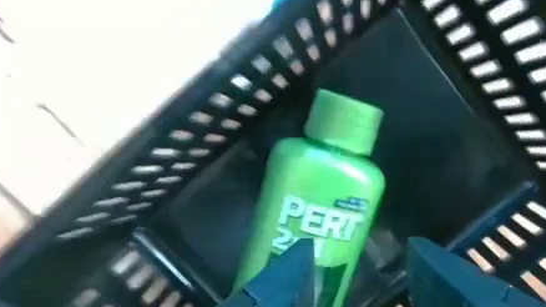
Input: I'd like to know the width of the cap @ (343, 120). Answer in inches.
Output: 0.6 in or so.
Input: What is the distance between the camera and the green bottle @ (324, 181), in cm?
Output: It's about 11.9 cm away.
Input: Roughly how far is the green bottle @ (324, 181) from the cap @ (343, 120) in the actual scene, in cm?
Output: I'd say 1.9 cm.
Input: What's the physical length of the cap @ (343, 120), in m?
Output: It's 0.021 m long.
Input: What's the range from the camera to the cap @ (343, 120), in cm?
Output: 11.8 cm or so.
